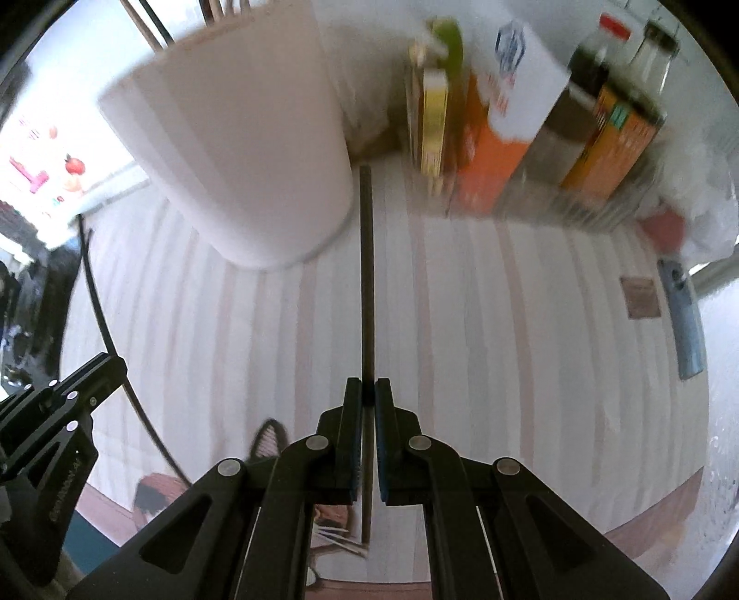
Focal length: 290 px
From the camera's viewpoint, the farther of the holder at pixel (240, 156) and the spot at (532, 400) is the spot at (532, 400).
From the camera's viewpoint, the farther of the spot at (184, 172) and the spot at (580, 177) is the spot at (580, 177).
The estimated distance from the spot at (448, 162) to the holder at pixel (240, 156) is 18.5 centimetres.
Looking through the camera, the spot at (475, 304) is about 23.5 centimetres away.
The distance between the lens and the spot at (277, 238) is 22.7 centimetres.
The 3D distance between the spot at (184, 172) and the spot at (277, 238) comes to 10.1 centimetres.
